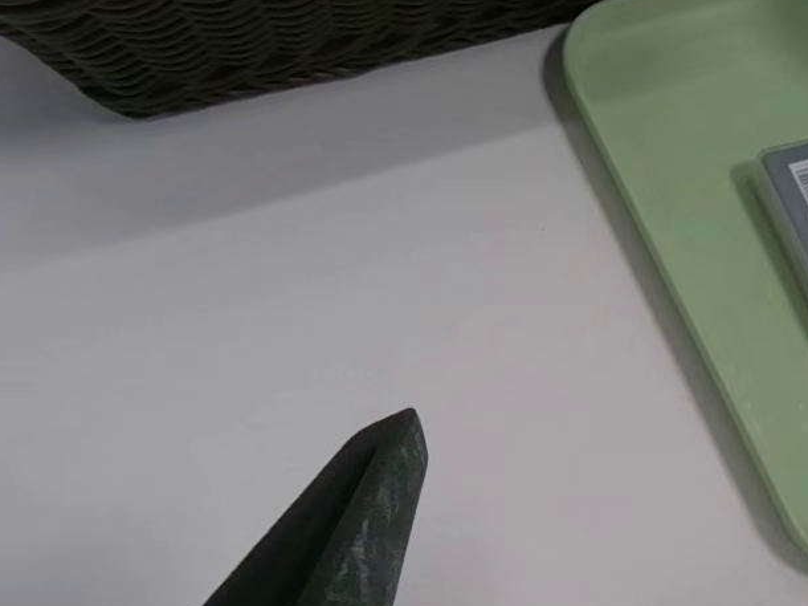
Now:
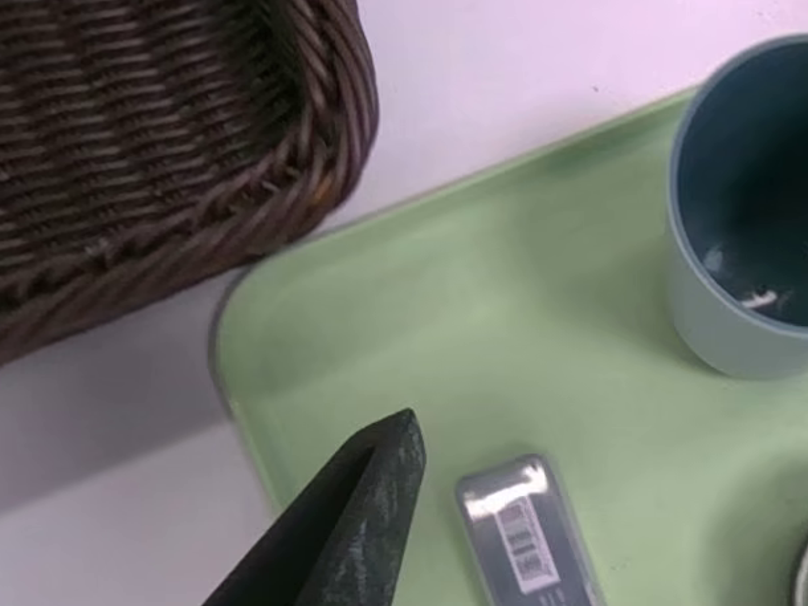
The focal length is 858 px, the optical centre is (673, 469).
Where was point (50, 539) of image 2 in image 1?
[402, 198]
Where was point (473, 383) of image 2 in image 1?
[755, 110]
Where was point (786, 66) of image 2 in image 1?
out of view
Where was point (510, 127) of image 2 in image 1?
out of view
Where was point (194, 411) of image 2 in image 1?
[527, 116]
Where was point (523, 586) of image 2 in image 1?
out of view
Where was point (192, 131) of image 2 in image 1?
out of view
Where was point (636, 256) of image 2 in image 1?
out of view
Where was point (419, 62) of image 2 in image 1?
out of view
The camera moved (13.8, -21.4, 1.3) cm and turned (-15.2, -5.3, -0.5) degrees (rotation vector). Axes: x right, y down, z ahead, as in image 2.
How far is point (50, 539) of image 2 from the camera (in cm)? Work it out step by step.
Match in image 1: (402, 198)
Lens distortion: too large to triangulate
Estimated depth ~ 28.8 cm
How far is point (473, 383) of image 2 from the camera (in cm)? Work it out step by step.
Match in image 1: (755, 110)
Lens distortion: small
Corrected for the turn = (755, 110) rotated by (15.2, 5.3, 0.5) degrees = (863, -206)
Parallax in y = -206 - 383 = -589 px
Pixels from centre = -206 - 469 = -675 px
Depth = (focal length * move down - pixels from centre * move ahead) / parallax = (858 * (-21.4) - (-675) * 1.3) / (-589) = (-18361.2 - (-877.5)) / (-589) = -17483.7 / (-589) = 29.7 cm
